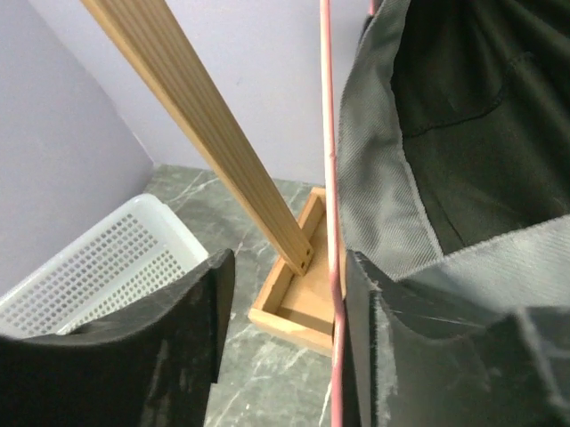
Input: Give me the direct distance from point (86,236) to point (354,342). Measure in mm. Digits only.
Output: 632
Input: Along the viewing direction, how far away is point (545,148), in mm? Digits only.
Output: 162
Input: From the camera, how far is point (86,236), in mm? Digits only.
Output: 646
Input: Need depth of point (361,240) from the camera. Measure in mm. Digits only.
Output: 171
